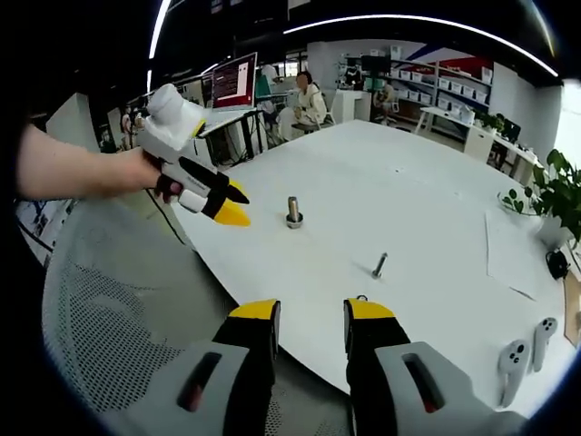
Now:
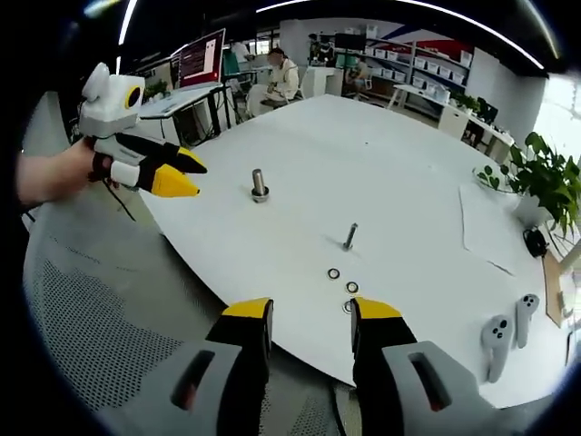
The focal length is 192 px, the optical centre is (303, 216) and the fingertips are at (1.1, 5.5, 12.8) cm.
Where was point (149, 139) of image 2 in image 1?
[204, 167]
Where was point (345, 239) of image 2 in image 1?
[374, 267]
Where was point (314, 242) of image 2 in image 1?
[343, 270]
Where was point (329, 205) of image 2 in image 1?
[360, 233]
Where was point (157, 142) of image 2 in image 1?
[211, 170]
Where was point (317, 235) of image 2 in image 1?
[347, 262]
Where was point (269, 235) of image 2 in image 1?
[301, 261]
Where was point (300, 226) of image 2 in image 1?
[331, 253]
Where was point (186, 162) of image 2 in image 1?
[235, 193]
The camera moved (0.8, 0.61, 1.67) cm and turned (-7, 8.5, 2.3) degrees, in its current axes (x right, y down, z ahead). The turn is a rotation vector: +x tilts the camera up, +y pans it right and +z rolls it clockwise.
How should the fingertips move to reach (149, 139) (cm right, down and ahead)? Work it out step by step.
Match in image 1: (204, 167)
Lens distortion: too large to triangulate
Estimated depth ≈ 16.0 cm
Right of the camera ≈ -18.5 cm
Down from the camera ≈ -9.3 cm
Offset = (right, down, depth) - fingertips = (-18.5, -9.3, 16.0) - (1.1, 5.5, 12.8) = (-19.6, -14.8, 3.2) cm
Between the fingers? no
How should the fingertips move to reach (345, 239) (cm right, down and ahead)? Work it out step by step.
Match in image 1: (374, 267)
Lens distortion: small
Corrected for the turn = (374, 267) rotated by (7, -8.5, -2.3) degrees = (343, 239)
Shift in x = 343 - 345 = -2 px, too small to triangulate
Estimated depth ≈ 32.3 cm
Right of the camera ≈ 7.2 cm
Down from the camera ≈ 3.8 cm
Offset = (right, down, depth) - fingertips = (7.2, 3.8, 32.3) - (1.1, 5.5, 12.8) = (6.1, -1.7, 19.5) cm
Between the fingers? no
